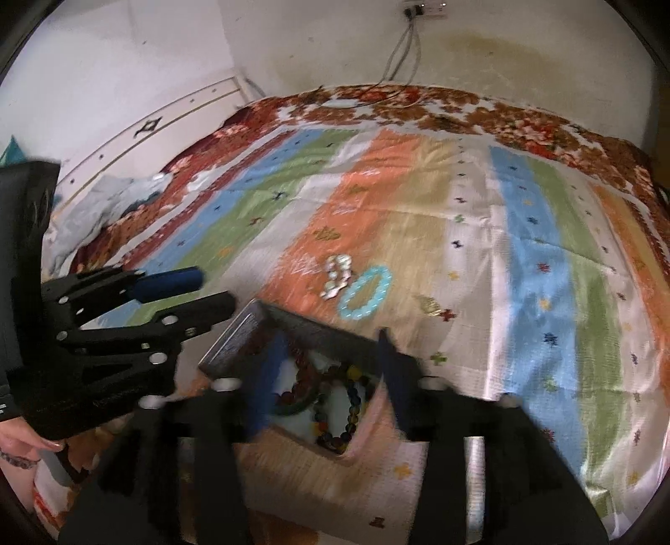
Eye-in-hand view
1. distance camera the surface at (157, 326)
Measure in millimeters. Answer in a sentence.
The camera is separated from the surface at (157, 326) by 97 mm.
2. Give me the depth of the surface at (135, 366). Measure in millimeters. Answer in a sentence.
The surface at (135, 366) sits 69 mm from the camera.
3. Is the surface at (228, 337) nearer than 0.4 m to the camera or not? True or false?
true
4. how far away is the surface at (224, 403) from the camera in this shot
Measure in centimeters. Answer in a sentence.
From the viewpoint of this photo, the surface at (224, 403) is 6.5 cm away.
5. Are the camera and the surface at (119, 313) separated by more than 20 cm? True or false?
true
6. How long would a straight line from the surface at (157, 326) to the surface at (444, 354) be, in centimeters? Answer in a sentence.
From the surface at (157, 326) to the surface at (444, 354) it is 24.0 cm.
